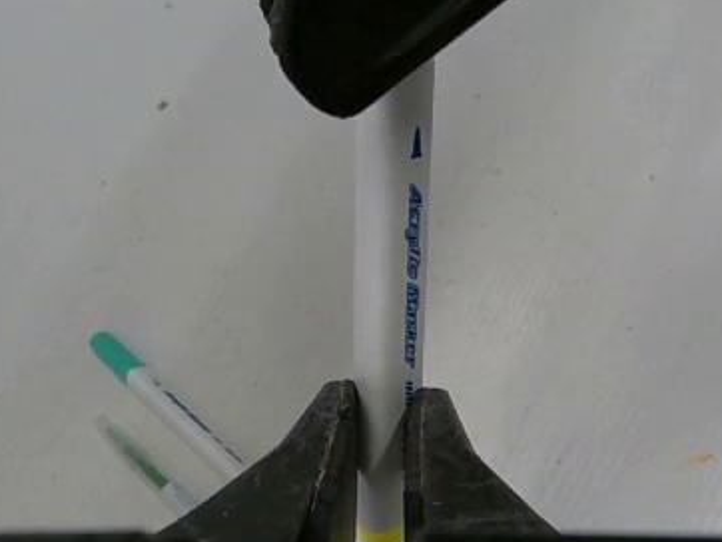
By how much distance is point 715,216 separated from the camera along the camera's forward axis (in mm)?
369

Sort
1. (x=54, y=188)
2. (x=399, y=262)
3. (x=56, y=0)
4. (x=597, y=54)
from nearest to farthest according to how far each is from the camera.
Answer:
(x=399, y=262) < (x=597, y=54) < (x=54, y=188) < (x=56, y=0)

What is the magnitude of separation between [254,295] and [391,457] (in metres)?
0.272

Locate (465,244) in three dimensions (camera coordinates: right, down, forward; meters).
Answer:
(0.053, -0.013, 0.390)

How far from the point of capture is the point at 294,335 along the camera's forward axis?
1.275 ft

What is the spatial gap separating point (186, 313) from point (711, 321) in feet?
0.840

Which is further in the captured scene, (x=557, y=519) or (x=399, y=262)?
(x=557, y=519)

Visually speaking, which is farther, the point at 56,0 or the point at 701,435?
the point at 56,0

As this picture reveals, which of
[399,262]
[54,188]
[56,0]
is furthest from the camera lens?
[56,0]

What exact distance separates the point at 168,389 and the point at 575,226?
0.710 ft

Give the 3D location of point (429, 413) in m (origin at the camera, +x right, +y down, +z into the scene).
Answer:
(0.011, 0.023, 0.124)

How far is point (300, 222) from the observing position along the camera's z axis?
414mm

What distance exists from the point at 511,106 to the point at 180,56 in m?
0.199

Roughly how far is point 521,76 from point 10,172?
0.966 ft

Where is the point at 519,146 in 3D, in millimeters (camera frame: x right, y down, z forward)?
(83, -64, 406)

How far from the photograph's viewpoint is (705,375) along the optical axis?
33.9cm

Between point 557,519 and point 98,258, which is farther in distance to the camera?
point 98,258

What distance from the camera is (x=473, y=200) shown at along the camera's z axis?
1.309 feet

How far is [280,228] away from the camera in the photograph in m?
0.416

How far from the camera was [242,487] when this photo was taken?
95mm

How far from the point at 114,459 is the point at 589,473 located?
0.224 metres

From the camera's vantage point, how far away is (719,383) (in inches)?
13.26

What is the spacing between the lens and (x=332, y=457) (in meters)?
0.105
